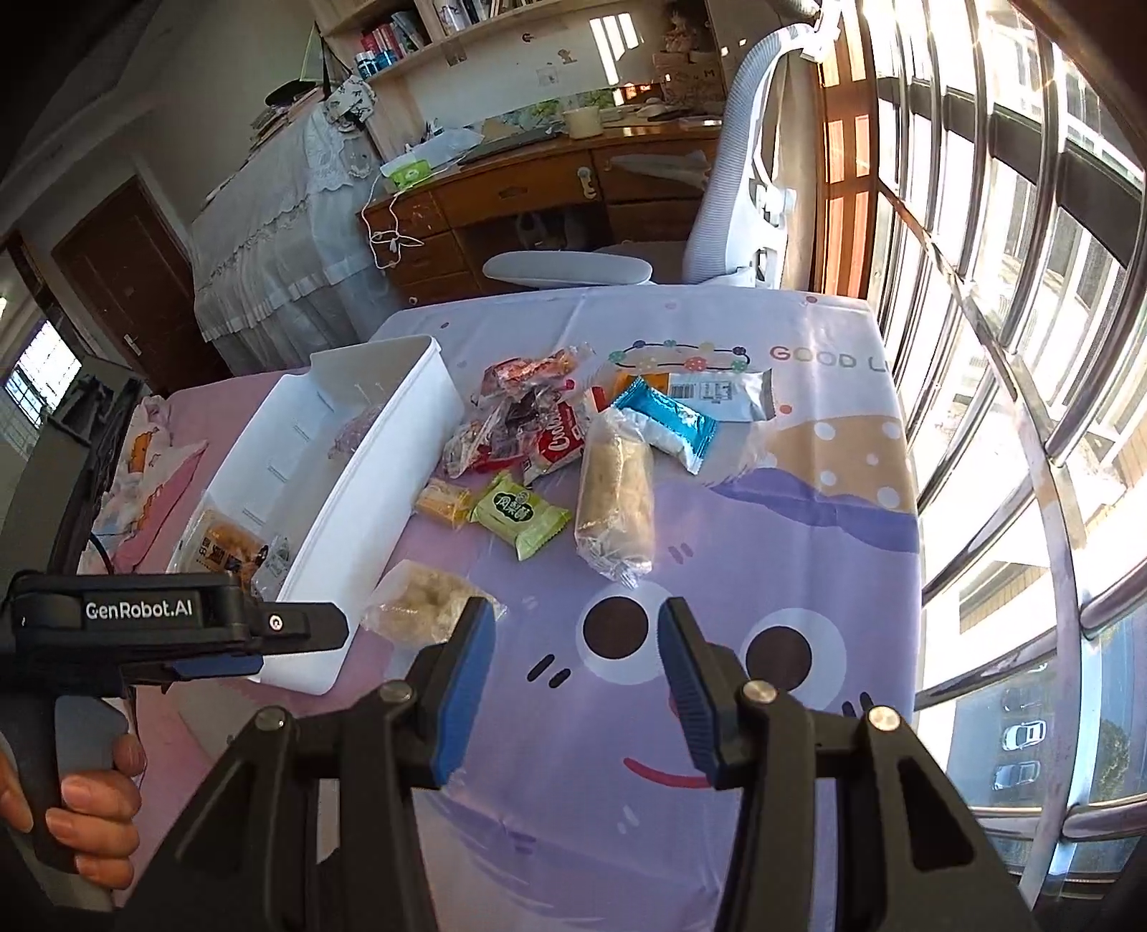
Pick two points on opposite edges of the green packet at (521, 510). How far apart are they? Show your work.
Physical span: about 4.0 cm
Edges: (500, 537), (536, 493)
Span in the image = sqrt((536 - 500)^2 + (537 - 493)^2) = 57 px
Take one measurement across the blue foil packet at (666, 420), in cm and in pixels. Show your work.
Physical span: about 7.6 cm
Edges: (624, 390), (707, 449)
Span in the image = sqrt((707 - 624)^2 + (449 - 390)^2) = 102 px
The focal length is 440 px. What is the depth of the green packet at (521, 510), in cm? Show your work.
Distance from the camera = focal length * physical span / span in the image = 440 * 4.0 / 57 = 30.9 cm
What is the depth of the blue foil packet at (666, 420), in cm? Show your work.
Distance from the camera = focal length * physical span / span in the image = 440 * 7.6 / 102 = 32.8 cm
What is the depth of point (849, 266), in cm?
62.4
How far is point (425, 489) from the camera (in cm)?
34.8
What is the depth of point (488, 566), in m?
0.310
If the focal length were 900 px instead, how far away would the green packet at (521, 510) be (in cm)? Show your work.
Distance from the camera = focal length * physical span / span in the image = 900 * 4.0 / 57 = 63.2 cm
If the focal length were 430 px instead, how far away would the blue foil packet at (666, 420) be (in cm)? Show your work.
Distance from the camera = focal length * physical span / span in the image = 430 * 7.6 / 102 = 32.0 cm
